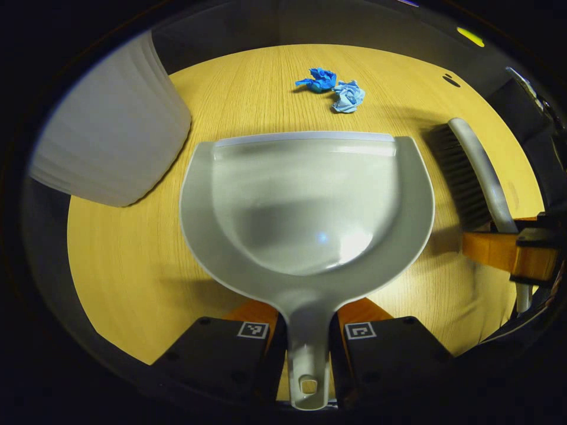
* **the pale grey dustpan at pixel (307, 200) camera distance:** 16cm
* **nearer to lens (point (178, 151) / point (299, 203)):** point (299, 203)
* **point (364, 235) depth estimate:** 14cm
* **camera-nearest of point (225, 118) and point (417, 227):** point (417, 227)
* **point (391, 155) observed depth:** 15cm
